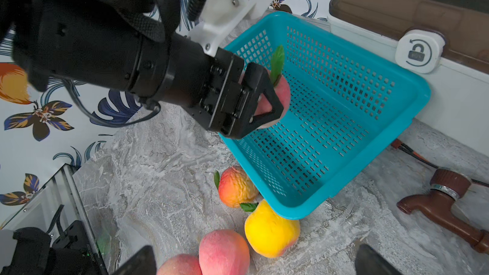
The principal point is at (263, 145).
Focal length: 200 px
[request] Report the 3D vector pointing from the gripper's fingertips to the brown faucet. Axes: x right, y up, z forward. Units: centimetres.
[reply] [25.6, -0.2, 17.7]
